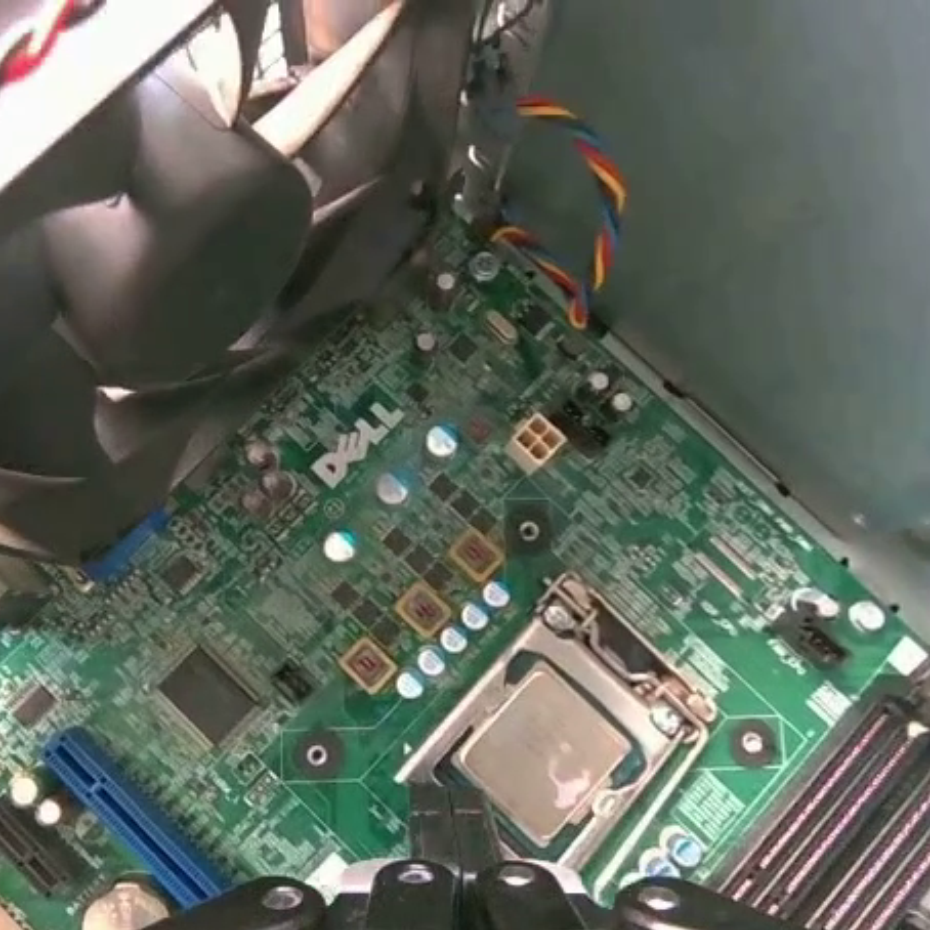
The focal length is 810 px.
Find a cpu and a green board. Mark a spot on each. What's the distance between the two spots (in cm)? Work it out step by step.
Cpu: at (550, 748), depth ≈ 18.7 cm
Green board: at (658, 515), depth ≈ 20.2 cm
Difference in the image plane ≈ 6.1 cm
Depth difference = 20.2 - 18.7 = 1.5 cm
Total distance = √(difference in the image plane² + depth difference²) = √(6.1² + 1.5²) = 6.3 cm
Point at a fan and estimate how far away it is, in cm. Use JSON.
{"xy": [56, 369], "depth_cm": 10.5}
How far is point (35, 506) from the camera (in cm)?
12.2
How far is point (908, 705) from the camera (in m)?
0.187
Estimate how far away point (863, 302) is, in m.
0.143
